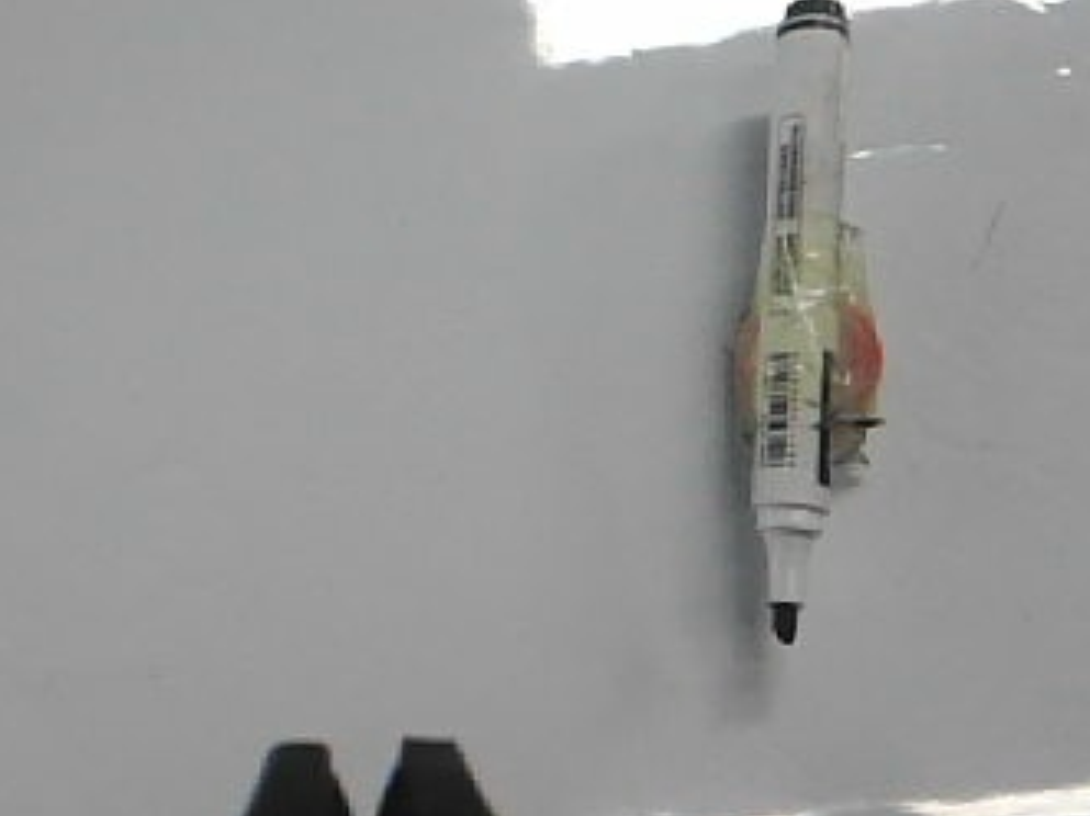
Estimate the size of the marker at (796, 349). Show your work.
Real size ~ 13.6 cm
Edges: (789, 640), (806, 1)
Apparent size = sqrt((806 - 789)**2 + (640 - 1)**2) = 639 px
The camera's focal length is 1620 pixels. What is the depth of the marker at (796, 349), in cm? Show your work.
Depth = focal length * real size / apparent size = 1620 * 13.6 / 639 = 34.5 cm
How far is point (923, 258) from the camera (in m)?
0.353
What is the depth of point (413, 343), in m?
0.354
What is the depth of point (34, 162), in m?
0.375
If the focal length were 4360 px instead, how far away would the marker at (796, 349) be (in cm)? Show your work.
Depth = focal length * real size / apparent size = 4360 * 13.6 / 639 = 92.8 cm
